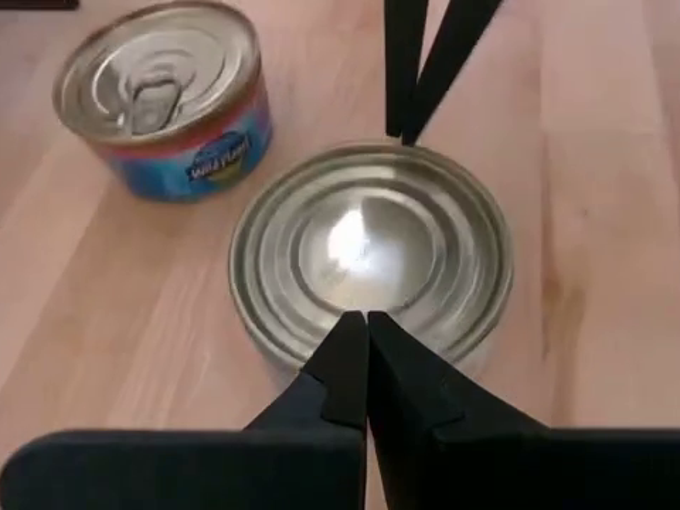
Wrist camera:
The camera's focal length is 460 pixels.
How far into the scene is point <655, 109>, counting from the camera?
0.200 m
Determine whether point <468, 259> or point <190, 60> is closer to the camera.
point <468, 259>
Camera-to-point <72, 303> range?
0.179 m
Looking at this photo, what's the depth of point <529, 269>?
0.168 m
